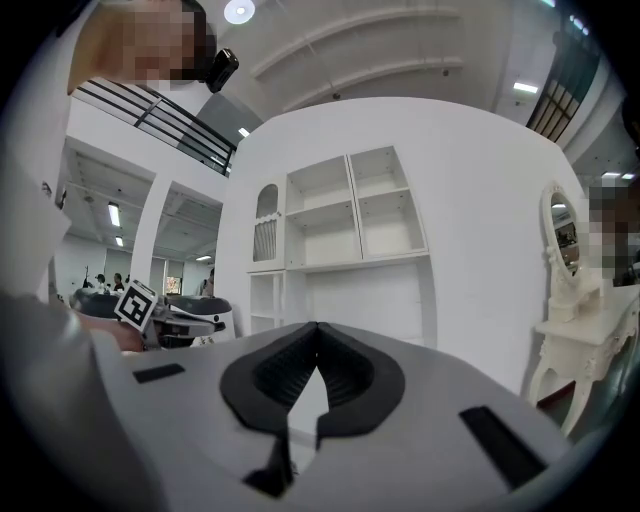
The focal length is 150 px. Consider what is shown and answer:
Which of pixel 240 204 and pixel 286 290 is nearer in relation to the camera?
pixel 286 290

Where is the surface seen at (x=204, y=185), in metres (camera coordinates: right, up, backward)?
(-1.602, 0.917, -1.729)

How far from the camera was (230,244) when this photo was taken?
1.601 meters

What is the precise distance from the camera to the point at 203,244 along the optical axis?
3967 mm

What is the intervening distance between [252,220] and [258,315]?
0.623 m

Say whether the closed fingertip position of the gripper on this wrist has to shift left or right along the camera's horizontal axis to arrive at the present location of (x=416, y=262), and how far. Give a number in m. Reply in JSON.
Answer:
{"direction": "right", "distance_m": 0.544}

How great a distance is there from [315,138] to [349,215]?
3.228 ft

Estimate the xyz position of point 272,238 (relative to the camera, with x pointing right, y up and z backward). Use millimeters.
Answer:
(-275, 73, -877)

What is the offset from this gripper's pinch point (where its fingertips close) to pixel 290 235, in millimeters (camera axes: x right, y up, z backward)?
(-162, 145, -792)

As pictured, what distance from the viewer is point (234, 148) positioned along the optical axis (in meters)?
2.289

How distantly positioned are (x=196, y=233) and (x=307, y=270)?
387.4 centimetres

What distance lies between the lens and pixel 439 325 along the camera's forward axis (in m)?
0.505

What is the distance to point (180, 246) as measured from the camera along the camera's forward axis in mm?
3928

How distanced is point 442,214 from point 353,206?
547 millimetres

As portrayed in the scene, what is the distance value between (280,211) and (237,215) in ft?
3.448

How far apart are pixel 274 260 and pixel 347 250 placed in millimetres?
448

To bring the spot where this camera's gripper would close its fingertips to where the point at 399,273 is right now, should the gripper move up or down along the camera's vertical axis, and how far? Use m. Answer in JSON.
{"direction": "down", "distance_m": 0.080}

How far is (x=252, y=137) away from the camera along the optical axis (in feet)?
6.583

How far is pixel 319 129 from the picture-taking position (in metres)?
1.300

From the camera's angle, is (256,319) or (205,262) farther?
(205,262)

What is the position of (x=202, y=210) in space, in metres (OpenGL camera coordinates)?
(-2.096, 0.727, -2.290)

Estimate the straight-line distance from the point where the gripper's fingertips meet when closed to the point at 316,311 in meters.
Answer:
0.939

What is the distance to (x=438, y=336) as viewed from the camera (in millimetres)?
495

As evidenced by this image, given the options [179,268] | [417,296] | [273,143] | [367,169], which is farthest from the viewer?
[179,268]

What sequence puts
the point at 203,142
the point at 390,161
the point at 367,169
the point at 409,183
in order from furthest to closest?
the point at 203,142 > the point at 367,169 > the point at 390,161 > the point at 409,183

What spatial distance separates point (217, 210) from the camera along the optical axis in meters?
2.225
